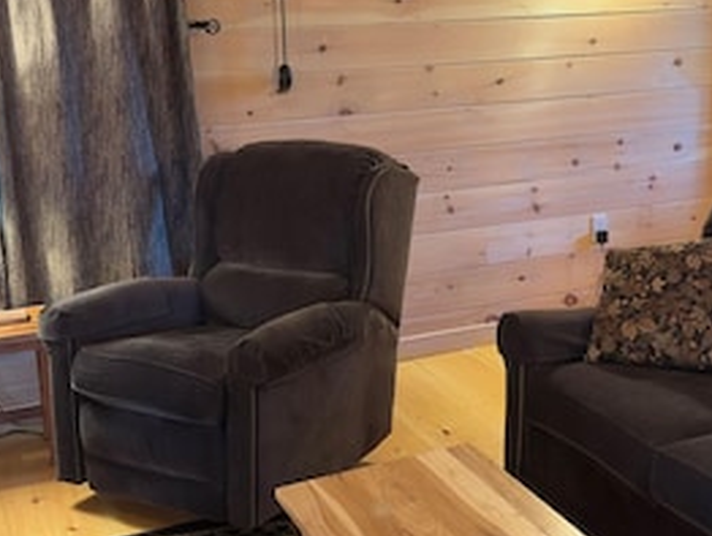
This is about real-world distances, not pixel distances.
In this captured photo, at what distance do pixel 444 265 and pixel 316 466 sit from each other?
147 centimetres

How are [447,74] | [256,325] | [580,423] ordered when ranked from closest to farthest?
[580,423] → [256,325] → [447,74]

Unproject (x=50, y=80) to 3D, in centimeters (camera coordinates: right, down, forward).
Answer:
(-93, -58, 400)

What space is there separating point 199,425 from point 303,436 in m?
0.27

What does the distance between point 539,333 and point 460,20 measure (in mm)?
1657

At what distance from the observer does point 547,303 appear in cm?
500

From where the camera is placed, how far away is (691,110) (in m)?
5.04

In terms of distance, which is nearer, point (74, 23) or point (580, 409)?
point (580, 409)

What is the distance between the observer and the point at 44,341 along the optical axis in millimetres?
3611

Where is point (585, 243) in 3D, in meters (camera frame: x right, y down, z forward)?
(0.91, -0.10, 4.99)

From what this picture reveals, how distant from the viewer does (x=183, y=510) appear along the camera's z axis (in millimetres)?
3442

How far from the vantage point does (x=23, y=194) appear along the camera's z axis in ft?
13.2

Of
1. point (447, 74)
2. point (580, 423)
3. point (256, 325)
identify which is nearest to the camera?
point (580, 423)

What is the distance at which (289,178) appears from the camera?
12.6 feet

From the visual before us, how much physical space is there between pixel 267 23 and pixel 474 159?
36.9 inches

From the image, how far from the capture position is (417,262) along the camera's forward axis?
15.6 feet

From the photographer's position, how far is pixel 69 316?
3.59 m

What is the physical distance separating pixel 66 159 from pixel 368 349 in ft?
3.92

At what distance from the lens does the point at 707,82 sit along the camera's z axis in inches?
198

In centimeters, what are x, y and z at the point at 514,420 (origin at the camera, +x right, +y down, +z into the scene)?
(43, 41, 340)

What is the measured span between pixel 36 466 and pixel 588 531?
5.76ft

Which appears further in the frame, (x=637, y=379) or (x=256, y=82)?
(x=256, y=82)

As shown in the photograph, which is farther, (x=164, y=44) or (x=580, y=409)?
(x=164, y=44)
